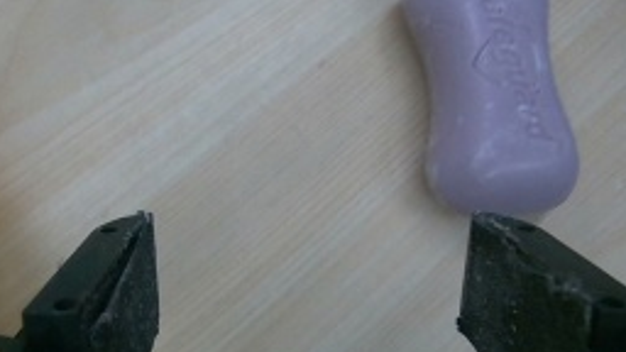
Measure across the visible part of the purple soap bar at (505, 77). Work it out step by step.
Actual span ≈ 3.7 cm
Endpoints: (432, 88), (551, 71)
Apparent span = sqrt((551 - 432)^2 + (88 - 71)^2) = 120 px
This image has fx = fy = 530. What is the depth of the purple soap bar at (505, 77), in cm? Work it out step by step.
Depth = focal length * actual span / apparent span = 530 * 3.7 / 120 = 16.3 cm
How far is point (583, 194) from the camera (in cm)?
19.6
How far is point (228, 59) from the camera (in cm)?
18.5
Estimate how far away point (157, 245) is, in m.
0.17
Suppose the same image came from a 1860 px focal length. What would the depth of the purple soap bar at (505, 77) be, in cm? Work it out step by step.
Depth = focal length * actual span / apparent span = 1860 * 3.7 / 120 = 57.4 cm
